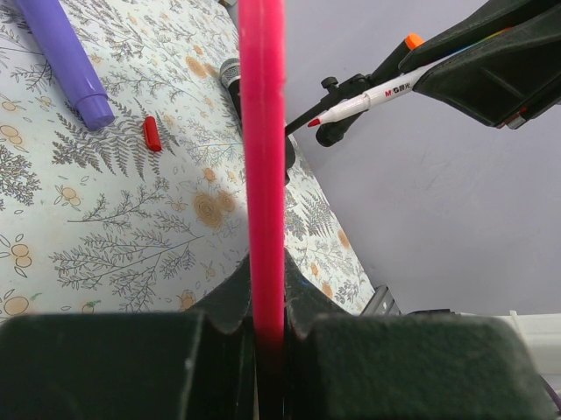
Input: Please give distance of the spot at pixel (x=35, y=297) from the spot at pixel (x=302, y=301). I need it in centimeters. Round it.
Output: roughly 21 centimeters
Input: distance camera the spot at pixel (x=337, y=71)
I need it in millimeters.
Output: roughly 720 millimeters
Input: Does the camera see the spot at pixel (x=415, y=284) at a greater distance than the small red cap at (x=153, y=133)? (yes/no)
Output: yes
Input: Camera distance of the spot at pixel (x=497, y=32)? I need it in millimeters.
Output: roughly 192 millimeters
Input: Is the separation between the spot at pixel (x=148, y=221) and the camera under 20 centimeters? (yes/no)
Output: no
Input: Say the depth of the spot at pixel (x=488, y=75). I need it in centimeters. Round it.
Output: roughly 19 centimeters
